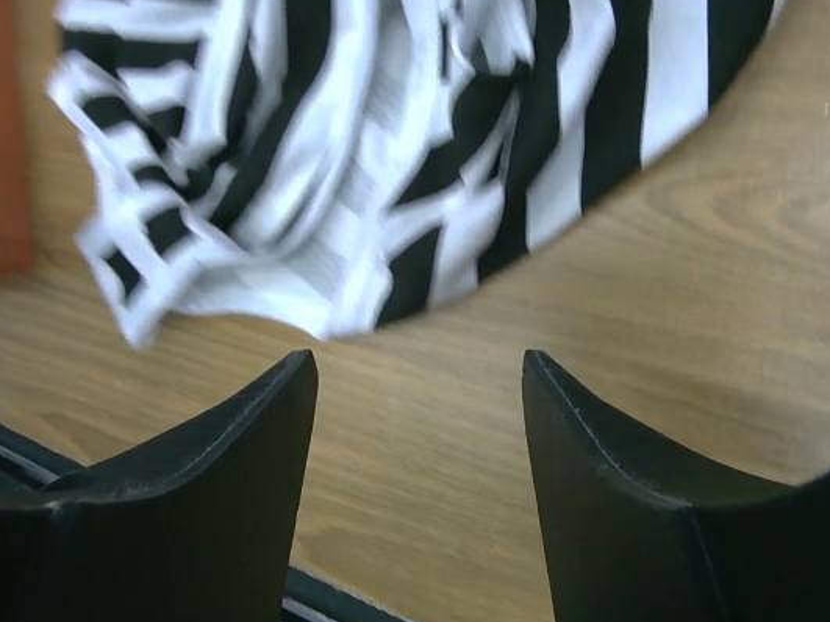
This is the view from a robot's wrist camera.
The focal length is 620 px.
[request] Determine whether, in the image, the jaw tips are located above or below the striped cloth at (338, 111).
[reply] The jaw tips appear below the striped cloth at (338, 111) in the image.
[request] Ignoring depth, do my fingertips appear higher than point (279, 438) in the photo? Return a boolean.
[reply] True.
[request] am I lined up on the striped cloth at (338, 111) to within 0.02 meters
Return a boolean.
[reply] false
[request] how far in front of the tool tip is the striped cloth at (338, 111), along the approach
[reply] 0.130 meters more.
